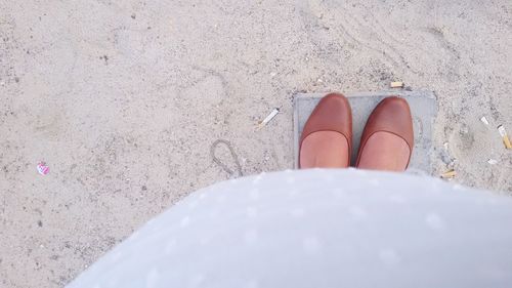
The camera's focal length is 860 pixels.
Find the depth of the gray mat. The gray mat sits 1.46 m from the camera.
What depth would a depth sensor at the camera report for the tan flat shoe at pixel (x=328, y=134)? The picture puts the tan flat shoe at pixel (x=328, y=134) at a depth of 1.43 m.
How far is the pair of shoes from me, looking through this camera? Seen from the camera, the pair of shoes lies at a depth of 1.43 m.
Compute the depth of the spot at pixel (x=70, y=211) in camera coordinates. Along the camera's viewing axis, the spot at pixel (x=70, y=211) is 1.48 m out.
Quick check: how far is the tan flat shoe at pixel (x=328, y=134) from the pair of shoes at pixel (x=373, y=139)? The 3D distance between the tan flat shoe at pixel (x=328, y=134) and the pair of shoes at pixel (x=373, y=139) comes to 0.08 m.
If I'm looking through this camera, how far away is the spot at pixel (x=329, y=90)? By my estimate, the spot at pixel (x=329, y=90) is 1.46 m from the camera.
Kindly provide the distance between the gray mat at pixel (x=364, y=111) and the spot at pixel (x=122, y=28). The gray mat at pixel (x=364, y=111) and the spot at pixel (x=122, y=28) are 0.43 m apart.
